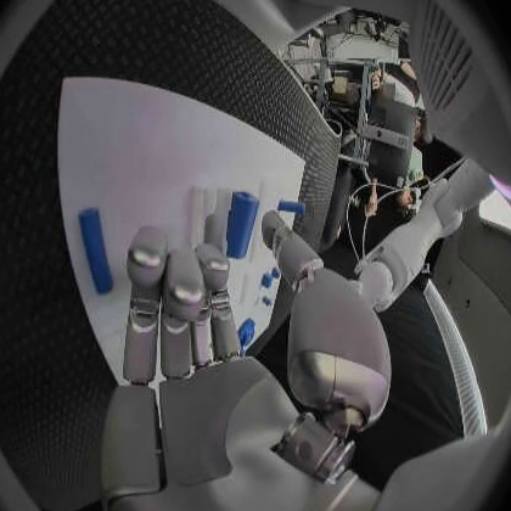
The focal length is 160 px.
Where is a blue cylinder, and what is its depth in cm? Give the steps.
Position in the image: (245, 207)
Edges: (228, 222), (251, 227)
Size in pixels = sqrt((251 - 228)**2 + (227 - 222)**2) = 24 px
Real size ~ 2.7 cm
Distance from the camera = focal length * real size / size in pixels = 160 * 2.7 / 24 = 18.0 cm
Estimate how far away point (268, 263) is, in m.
0.318
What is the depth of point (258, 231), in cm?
24.8
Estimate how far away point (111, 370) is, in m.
0.128
